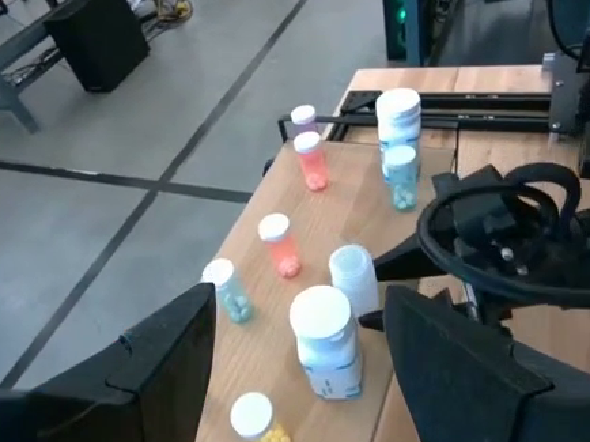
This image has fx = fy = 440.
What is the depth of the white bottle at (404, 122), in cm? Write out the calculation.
Real span ≈ 3.7 cm
Opposite edges: (378, 126), (420, 121)
Span in pixels = sqrt((420 - 378)^2 + (126 - 121)^2) = 42 px
Depth = focal length * real span / span in pixels = 440 * 3.7 / 42 = 38.8 cm
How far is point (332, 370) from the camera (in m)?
0.279
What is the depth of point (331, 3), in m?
3.142
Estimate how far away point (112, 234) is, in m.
2.088
